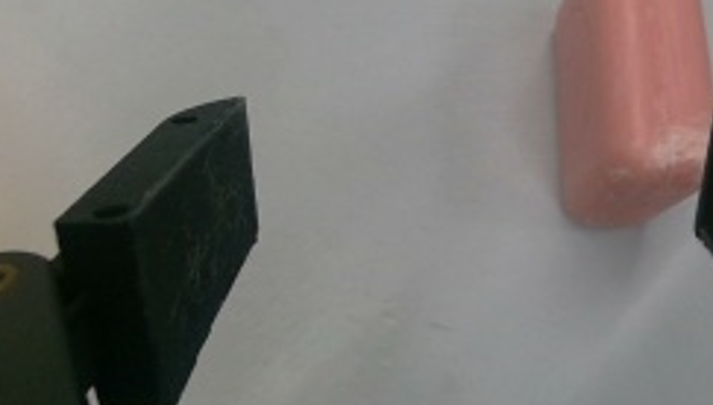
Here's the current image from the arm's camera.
(1) Can you tell how far the surface at (27, 312) is from the camera?
Solution: About 0.070 m
(2) the surface at (594, 92) vs the surface at (561, 54), which is further away
Solution: The surface at (561, 54)
(3) Which would the camera see as farther away: the surface at (80, 294) or the surface at (327, 391)?
Solution: The surface at (327, 391)
(4) Say the depth of the surface at (473, 157).
Solution: About 0.201 m
(5) distance from camera to the surface at (291, 265)?
Solution: About 0.194 m
(6) Give the 3D distance separating the surface at (291, 265) and the surface at (473, 157).
Solution: About 0.066 m
